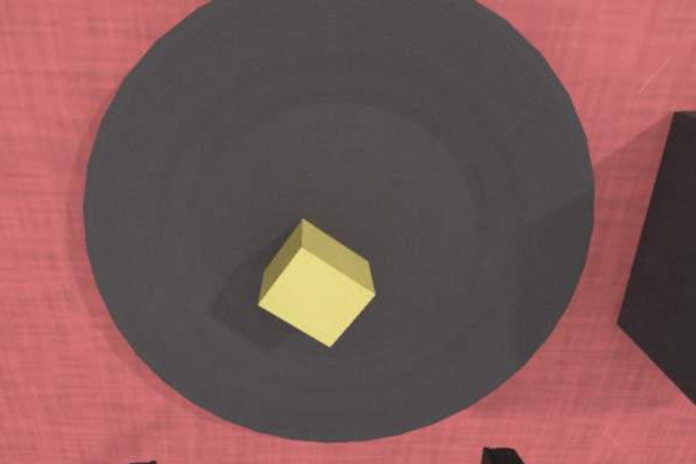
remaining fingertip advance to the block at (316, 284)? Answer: 106 millimeters
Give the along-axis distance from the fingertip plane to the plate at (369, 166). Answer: 140 millimeters
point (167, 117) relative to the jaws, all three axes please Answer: 64 millimeters left, 74 millimeters up, 132 millimeters forward
